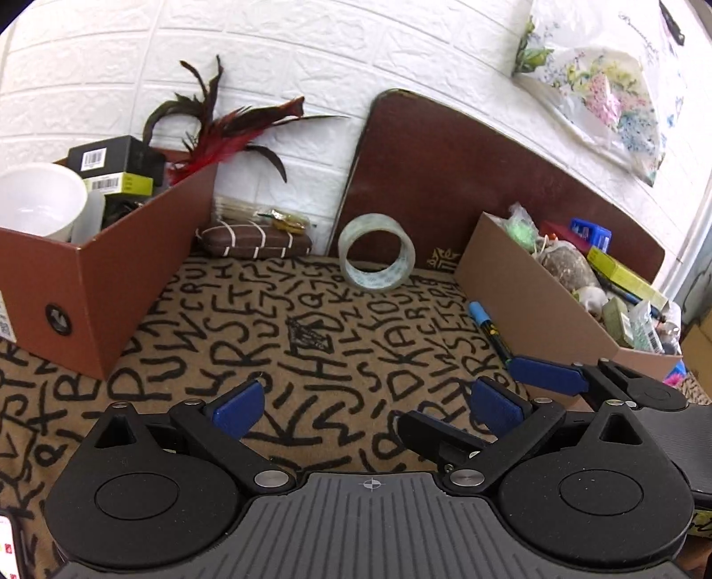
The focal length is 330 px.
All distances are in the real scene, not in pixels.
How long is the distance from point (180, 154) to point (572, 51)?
1.852 ft

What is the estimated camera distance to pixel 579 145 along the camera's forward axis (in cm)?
46.6

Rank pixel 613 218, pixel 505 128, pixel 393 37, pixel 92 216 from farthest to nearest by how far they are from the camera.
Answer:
pixel 613 218
pixel 505 128
pixel 393 37
pixel 92 216

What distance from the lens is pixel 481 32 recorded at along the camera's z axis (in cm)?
33.6

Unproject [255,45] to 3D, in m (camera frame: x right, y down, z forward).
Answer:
(-0.141, -0.318, 0.303)

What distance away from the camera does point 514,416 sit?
3.66 inches

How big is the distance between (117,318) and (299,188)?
30.6cm

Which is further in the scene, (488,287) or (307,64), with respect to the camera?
(488,287)

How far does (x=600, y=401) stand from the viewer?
144mm

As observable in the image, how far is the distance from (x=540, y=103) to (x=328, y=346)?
19.24 inches

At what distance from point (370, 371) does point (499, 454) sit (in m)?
0.231

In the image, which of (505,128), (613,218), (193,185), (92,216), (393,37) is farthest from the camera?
(613,218)

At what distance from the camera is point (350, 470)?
8.09 inches

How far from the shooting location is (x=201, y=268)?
334 millimetres

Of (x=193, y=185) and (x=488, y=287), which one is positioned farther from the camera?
(x=488, y=287)

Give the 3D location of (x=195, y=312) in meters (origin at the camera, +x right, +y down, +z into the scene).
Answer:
(-0.158, 0.010, 0.273)

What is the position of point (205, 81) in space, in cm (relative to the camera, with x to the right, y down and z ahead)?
(-20.7, -27.8, 31.3)

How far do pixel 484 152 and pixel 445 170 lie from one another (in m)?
0.067

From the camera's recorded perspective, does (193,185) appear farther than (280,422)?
Yes

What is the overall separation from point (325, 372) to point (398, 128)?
321 millimetres

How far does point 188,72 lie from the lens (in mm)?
299

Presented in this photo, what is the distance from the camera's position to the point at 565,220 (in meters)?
0.519

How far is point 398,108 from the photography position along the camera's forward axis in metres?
0.379
